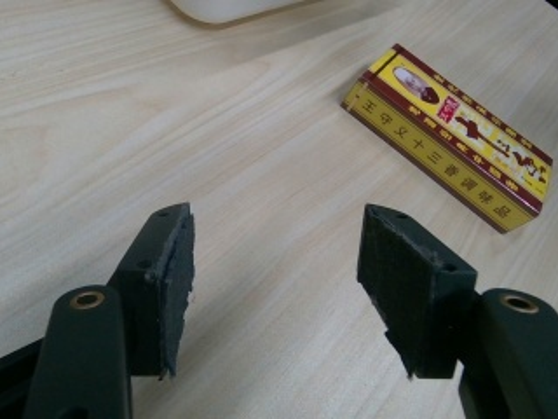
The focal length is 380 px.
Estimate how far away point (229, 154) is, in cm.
18.4
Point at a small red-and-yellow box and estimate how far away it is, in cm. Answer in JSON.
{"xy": [483, 161], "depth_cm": 20.3}
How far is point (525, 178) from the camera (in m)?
0.21
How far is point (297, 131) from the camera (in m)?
0.21
